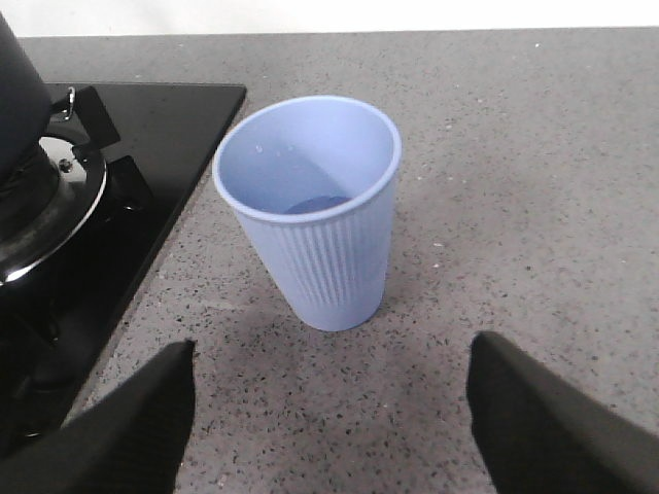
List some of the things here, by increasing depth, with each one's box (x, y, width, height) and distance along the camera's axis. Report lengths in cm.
1. light blue plastic cup: [212, 96, 190, 235], 25.6 cm
2. black gas stove: [0, 83, 245, 374], 30.8 cm

